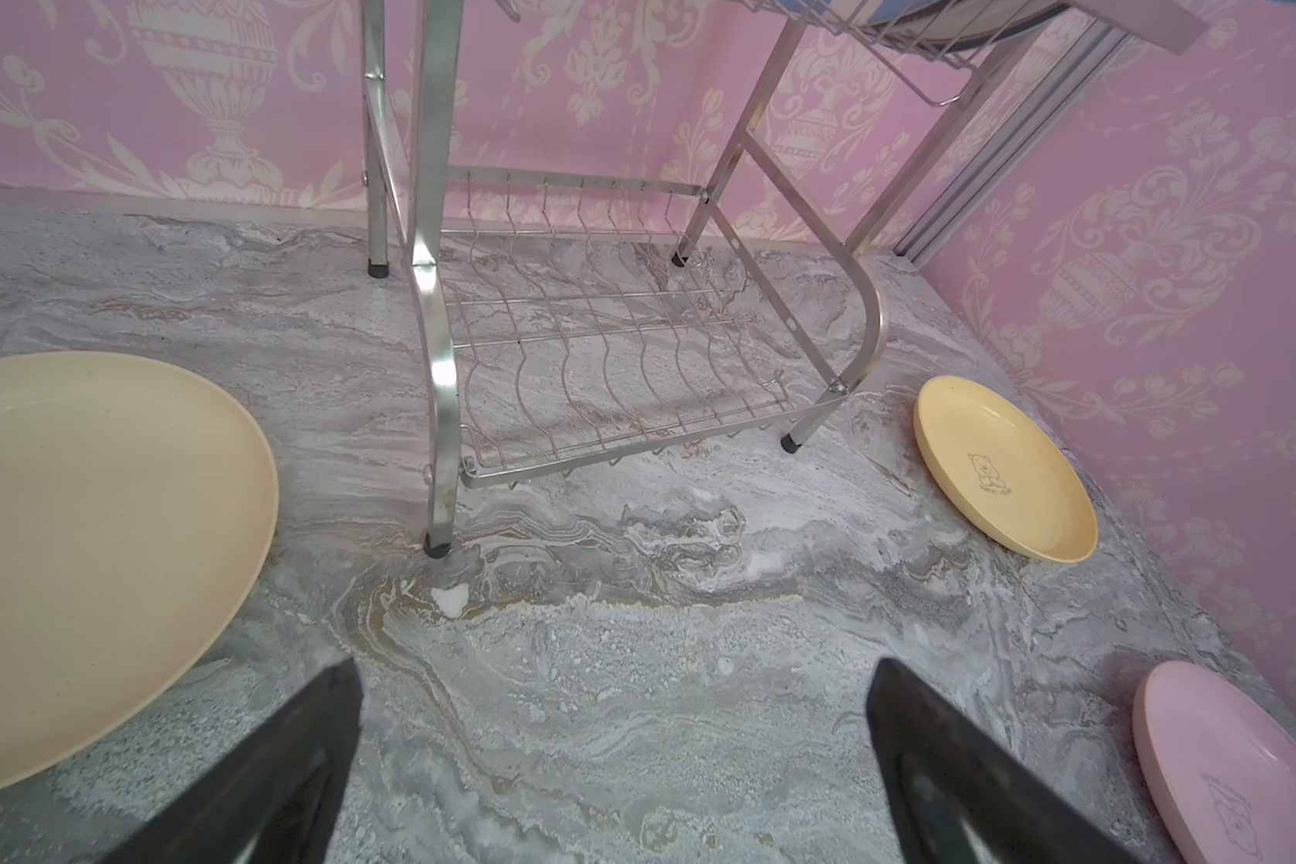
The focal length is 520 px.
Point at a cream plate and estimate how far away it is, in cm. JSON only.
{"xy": [79, 478], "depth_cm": 27.3}
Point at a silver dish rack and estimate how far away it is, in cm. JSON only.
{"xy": [606, 338], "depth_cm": 47.7}
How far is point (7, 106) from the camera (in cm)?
35.0
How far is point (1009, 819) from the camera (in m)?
0.064
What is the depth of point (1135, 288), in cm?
61.8
